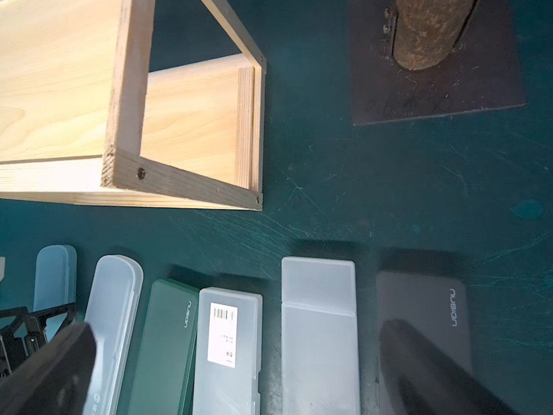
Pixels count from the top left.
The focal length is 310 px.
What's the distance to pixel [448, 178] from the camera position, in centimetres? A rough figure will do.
I'd estimate 32cm.
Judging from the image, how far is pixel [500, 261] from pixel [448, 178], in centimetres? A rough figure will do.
Around 8cm.
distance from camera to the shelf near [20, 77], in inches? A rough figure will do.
The shelf near [20, 77] sits about 8in away.
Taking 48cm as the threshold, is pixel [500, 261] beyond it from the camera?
no
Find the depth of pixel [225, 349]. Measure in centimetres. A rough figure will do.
The camera is 35cm from pixel [225, 349].
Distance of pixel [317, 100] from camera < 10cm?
no
